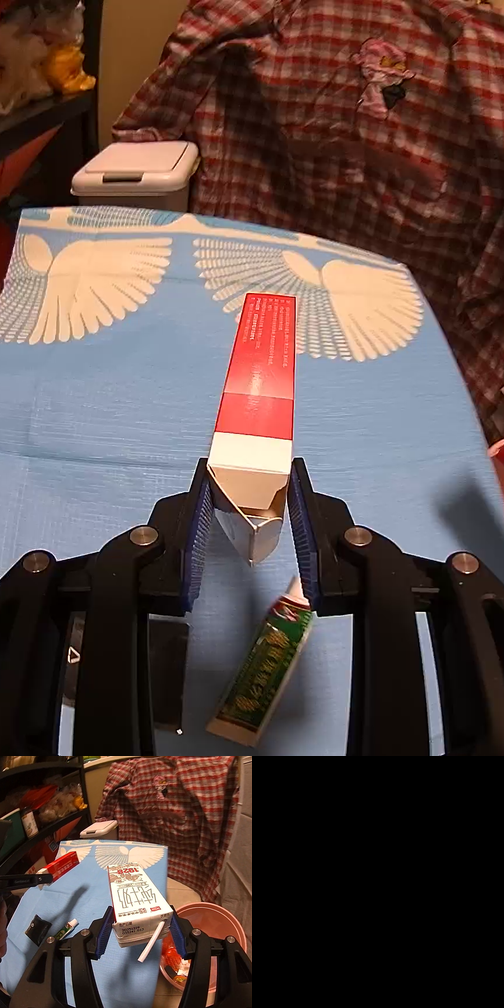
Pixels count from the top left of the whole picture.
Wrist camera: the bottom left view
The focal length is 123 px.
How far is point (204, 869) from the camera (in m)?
0.595
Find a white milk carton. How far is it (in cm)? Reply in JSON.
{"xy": [138, 899], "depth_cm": 10.9}
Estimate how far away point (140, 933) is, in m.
0.099
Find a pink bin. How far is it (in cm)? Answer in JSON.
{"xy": [230, 928], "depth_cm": 27.1}
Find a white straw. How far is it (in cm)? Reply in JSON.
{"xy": [152, 939], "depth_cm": 9.1}
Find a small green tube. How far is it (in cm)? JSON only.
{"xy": [65, 929], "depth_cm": 21.6}
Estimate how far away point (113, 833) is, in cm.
77.7
